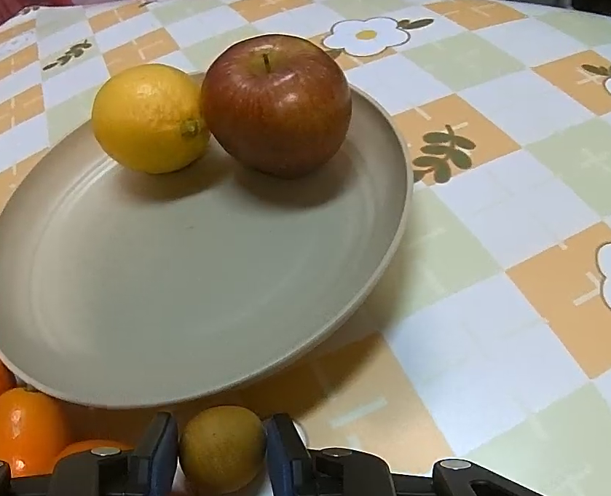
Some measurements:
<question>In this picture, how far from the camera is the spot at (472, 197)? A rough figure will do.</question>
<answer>23 cm</answer>
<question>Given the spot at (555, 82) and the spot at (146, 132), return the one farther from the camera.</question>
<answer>the spot at (555, 82)</answer>
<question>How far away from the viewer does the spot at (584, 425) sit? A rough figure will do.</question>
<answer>16 cm</answer>
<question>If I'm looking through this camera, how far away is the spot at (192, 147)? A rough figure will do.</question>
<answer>24 cm</answer>
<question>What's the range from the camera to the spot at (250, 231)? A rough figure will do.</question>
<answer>23 cm</answer>
